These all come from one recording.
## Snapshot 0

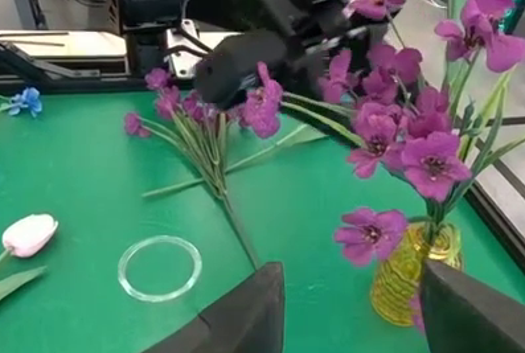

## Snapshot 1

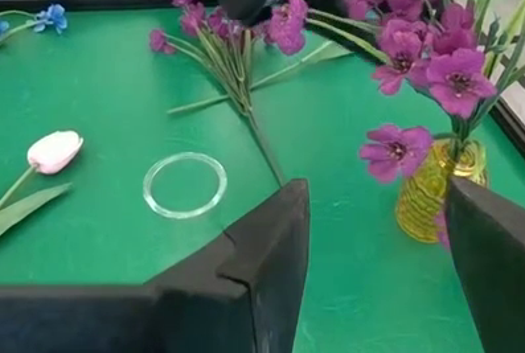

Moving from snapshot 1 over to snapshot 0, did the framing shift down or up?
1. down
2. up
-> 2
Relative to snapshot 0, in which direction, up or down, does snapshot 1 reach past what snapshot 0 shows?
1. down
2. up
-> 1
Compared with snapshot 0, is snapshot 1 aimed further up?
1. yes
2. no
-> 2
